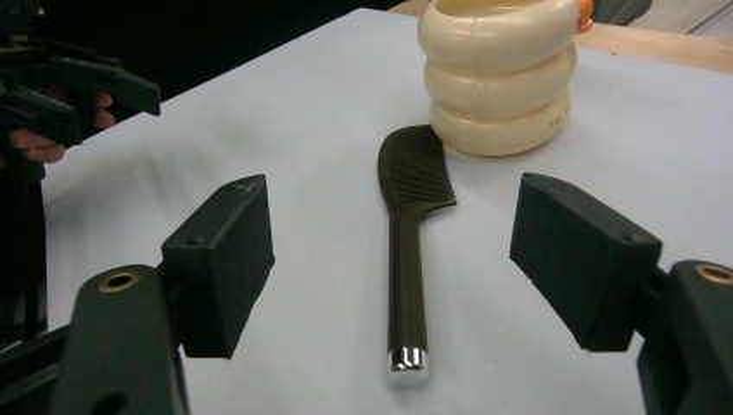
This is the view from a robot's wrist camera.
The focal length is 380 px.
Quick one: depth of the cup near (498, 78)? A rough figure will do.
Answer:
0.23m
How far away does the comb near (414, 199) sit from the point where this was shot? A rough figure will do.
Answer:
0.25m
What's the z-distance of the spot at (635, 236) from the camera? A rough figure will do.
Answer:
0.07m
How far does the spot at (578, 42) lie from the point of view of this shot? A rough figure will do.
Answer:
0.41m
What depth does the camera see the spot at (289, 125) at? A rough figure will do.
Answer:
0.38m
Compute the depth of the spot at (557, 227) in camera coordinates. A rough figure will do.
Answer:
0.09m
